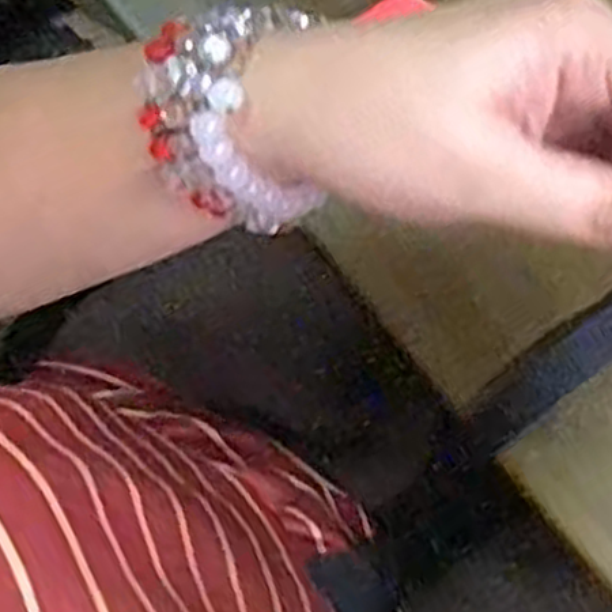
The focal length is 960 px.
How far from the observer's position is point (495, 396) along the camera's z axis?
1.212 feet

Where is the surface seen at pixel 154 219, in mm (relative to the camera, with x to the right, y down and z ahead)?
(-41, -25, 277)

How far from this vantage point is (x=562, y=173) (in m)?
0.20

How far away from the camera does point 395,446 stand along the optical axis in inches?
19.54

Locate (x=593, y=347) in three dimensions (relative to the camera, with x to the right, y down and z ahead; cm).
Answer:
(10.9, 1.6, 35.7)

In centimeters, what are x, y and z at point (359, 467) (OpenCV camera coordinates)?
(2.9, 7.8, 49.6)

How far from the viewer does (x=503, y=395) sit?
14.51 inches

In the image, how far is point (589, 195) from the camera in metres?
0.20

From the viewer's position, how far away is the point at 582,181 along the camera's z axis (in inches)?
8.03

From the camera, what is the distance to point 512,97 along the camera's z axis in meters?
0.21

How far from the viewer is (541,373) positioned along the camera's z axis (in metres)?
0.36

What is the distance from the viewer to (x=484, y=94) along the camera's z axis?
0.670 ft
